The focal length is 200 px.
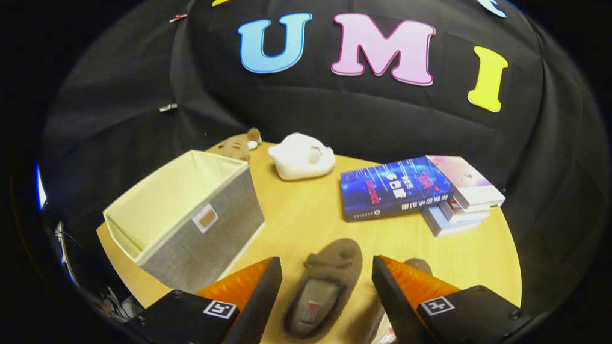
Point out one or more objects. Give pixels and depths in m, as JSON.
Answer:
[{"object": "brown plush toy", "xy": [239, 145], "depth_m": 0.690}, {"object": "blue book", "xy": [392, 187], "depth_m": 0.428}, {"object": "round wooden table", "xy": [311, 208], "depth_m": 0.474}, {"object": "grey fabric storage box", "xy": [191, 221], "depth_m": 0.224}, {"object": "white plush toy", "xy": [301, 156], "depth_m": 0.522}]

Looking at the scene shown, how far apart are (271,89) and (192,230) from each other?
0.678 m

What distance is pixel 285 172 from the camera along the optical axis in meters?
0.541

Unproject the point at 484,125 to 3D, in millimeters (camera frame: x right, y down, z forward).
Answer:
(655, -215, 488)

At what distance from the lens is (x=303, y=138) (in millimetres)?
556

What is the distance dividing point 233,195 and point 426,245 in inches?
15.65

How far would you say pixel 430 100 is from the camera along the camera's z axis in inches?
21.07

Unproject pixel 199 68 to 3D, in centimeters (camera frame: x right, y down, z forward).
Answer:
(-56.6, -61.1, 76.6)

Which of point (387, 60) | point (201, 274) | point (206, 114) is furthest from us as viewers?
point (206, 114)

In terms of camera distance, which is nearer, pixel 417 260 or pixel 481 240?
pixel 417 260

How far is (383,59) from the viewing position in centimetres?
51.8

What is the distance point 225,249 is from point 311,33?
77.5 centimetres

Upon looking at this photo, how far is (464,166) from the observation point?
45.6 cm

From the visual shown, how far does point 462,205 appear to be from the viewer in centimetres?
33.3

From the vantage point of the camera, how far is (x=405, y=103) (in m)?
0.576

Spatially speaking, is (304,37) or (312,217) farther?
(304,37)

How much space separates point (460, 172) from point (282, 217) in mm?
496

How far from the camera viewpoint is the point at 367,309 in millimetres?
233
